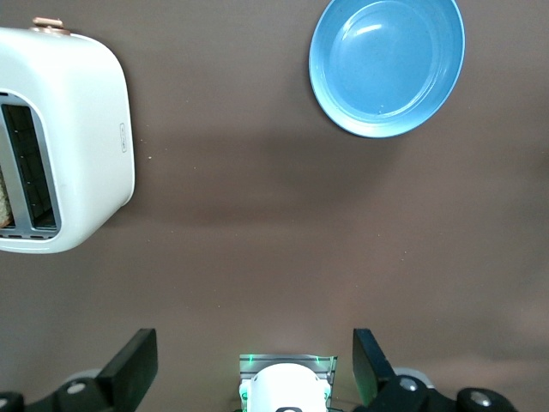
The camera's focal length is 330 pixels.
**Question:** If someone looks at this photo as it is, which side, left or right, should they search for the white toaster at column 78, row 111?
(A) left
(B) right
**Answer:** A

**Question:** Swiping the white toaster at column 78, row 111 away from the gripper: left or right, from the camera's view?
(A) left
(B) right
**Answer:** A

